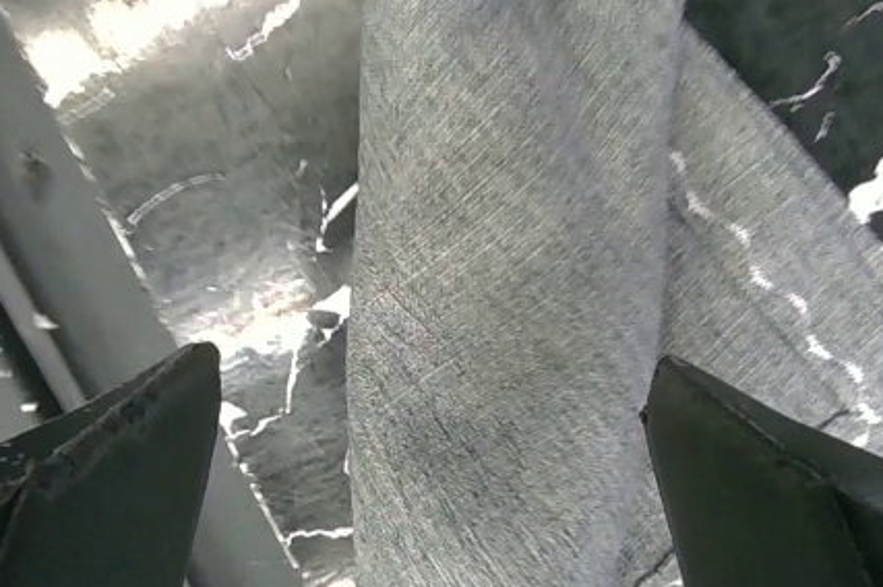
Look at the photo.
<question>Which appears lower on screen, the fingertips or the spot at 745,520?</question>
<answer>the spot at 745,520</answer>
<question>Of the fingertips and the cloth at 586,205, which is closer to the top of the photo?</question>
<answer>the cloth at 586,205</answer>
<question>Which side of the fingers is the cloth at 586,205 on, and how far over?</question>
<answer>3.4 centimeters right</answer>
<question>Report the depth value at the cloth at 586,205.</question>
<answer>17.0 centimeters</answer>
